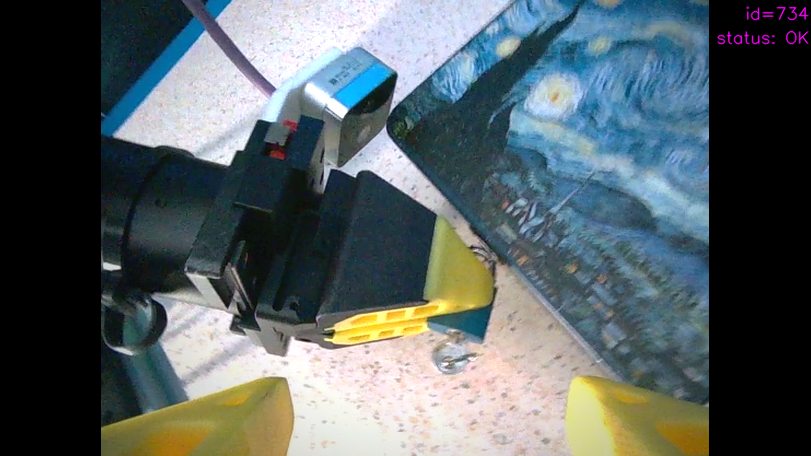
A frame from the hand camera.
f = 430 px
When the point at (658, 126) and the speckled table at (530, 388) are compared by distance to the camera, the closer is the point at (658, 126).
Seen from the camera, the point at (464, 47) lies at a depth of 213 millimeters.
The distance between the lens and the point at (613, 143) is 157 millimeters.
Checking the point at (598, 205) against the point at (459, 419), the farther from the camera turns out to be the point at (459, 419).
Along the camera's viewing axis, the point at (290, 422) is 95 millimeters out.
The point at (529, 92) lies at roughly 184 millimeters from the camera.
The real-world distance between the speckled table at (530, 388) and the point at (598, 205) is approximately 102 millimeters.
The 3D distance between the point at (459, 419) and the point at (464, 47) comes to 186 millimeters.
